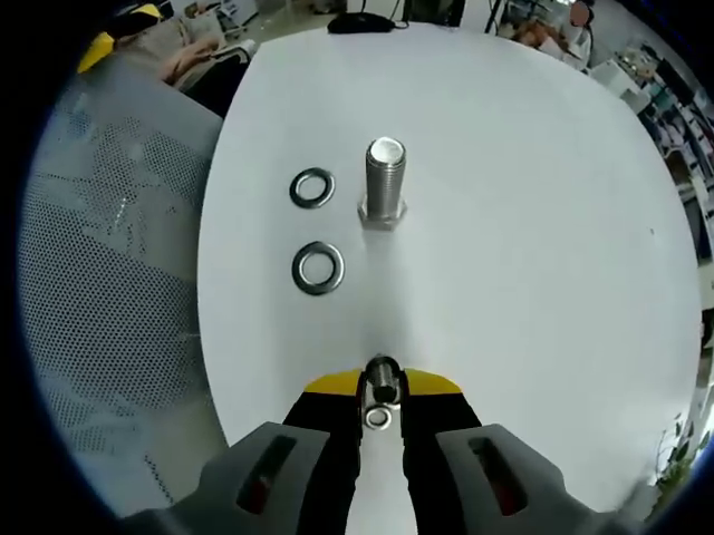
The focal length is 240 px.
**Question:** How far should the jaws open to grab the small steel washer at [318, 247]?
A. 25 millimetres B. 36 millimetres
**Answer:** B

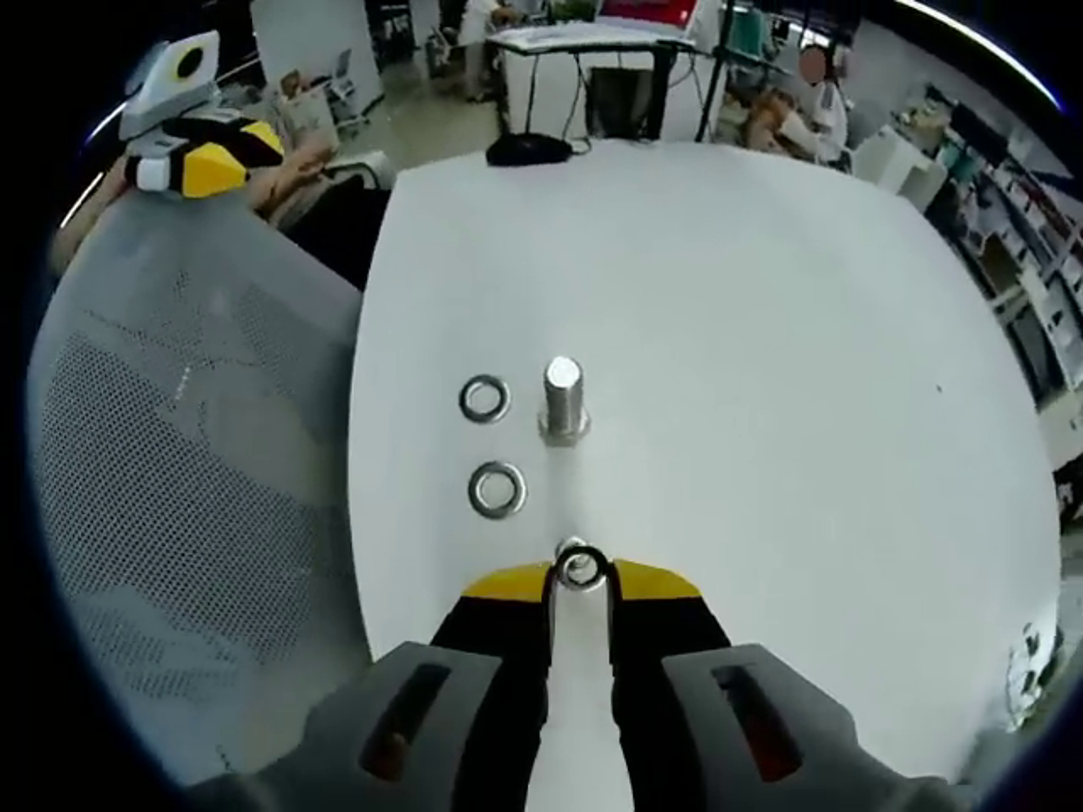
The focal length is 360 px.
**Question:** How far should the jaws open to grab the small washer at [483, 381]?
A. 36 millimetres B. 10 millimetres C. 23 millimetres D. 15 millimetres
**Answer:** A

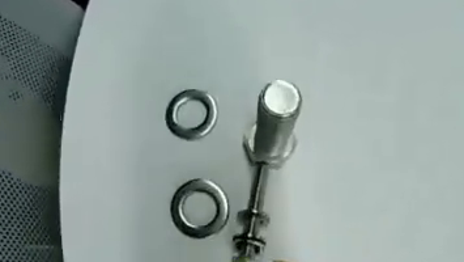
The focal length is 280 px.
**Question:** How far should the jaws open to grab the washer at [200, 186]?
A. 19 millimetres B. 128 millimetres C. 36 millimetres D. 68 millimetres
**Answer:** C

